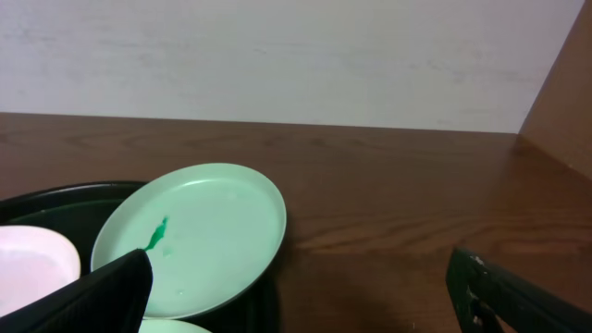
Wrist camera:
Operator: As seen in the picture, which way should the gripper move horizontally to close the gap between itself and the tray near (70,209)? Format: JSON
Robot: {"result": "left"}
Operator: Does the green-tinted plate near (218,200) fall inside a 200 millimetres radius around the gripper's fingertips? Format: JSON
Robot: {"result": false}
